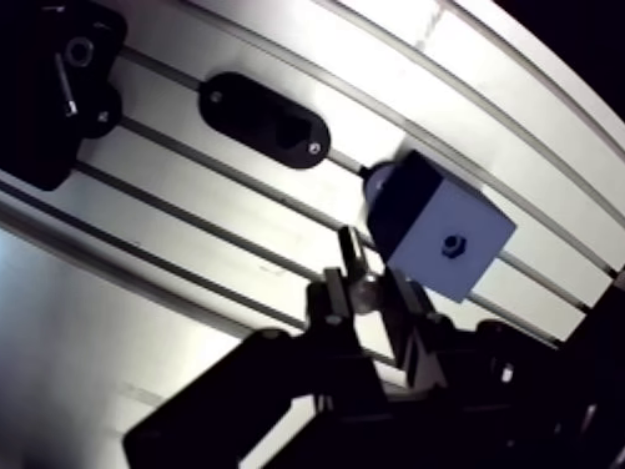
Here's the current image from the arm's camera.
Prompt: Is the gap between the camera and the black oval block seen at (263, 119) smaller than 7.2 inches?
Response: no

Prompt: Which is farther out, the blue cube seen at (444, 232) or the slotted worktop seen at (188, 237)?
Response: the slotted worktop

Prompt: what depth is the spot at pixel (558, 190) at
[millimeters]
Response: 395 millimeters

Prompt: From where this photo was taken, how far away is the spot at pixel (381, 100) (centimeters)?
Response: 34.8 centimeters

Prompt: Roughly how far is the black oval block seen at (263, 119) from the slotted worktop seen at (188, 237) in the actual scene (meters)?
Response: 0.118 meters

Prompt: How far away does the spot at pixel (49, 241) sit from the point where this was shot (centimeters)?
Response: 36.5 centimeters

